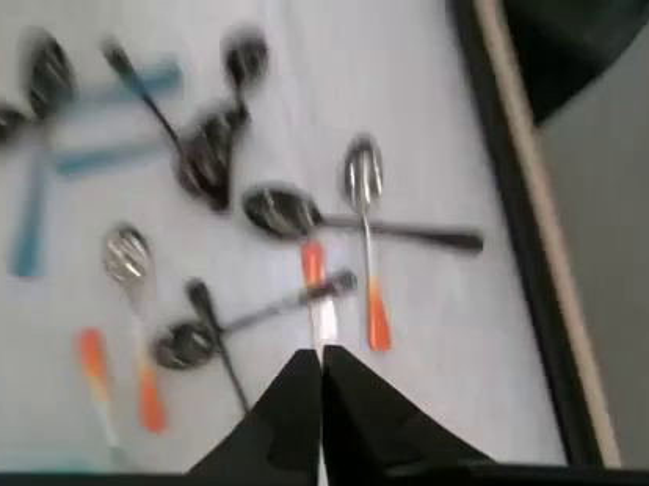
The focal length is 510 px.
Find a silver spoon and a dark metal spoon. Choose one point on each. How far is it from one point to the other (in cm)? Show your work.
Silver spoon: at (362, 163), depth ≈ 44.4 cm
Dark metal spoon: at (185, 347), depth ≈ 41.1 cm
Difference across the image ≈ 21.6 cm
Depth difference = 44.4 − 41.1 = 3.3 cm
Distance = √(difference across the image² + depth difference²) = √(21.6² + 3.3²) = 21.9 cm
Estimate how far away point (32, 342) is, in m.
0.41
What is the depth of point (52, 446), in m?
0.40
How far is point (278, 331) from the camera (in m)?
0.42
